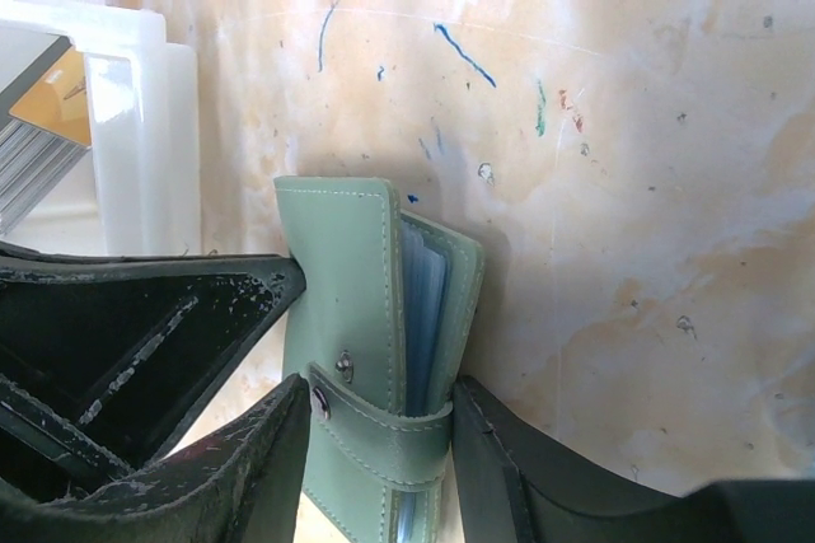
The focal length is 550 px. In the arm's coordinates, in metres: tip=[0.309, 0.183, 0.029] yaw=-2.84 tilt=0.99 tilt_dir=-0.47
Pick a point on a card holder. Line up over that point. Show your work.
Card holder: pixel (375, 454)
Spot straight below the gripper: (382, 384)
Gap right in the image ~ 0.008 m
Gap up in the image ~ -0.014 m
Image right, in the arm's axes = (cos(yaw), sin(yaw)) = (cos(-2.84), sin(-2.84)) = (-0.955, -0.297)
Image up, in the arm's axes = (-sin(yaw), cos(yaw)) = (0.297, -0.955)
Move = gap right * image right + gap up * image up = 0.008 * (-0.955, -0.297) + (-0.014) * (0.297, -0.955) = (-0.012, 0.011) m
Goal = tip + move = (0.309, 0.183) + (-0.012, 0.011) = (0.297, 0.194) m
Length of the move = sqrt((-0.012)**2 + 0.011**2) = 0.016 m
Lined up already (within 0.02 m)? 0.016 < 0.02, so yes
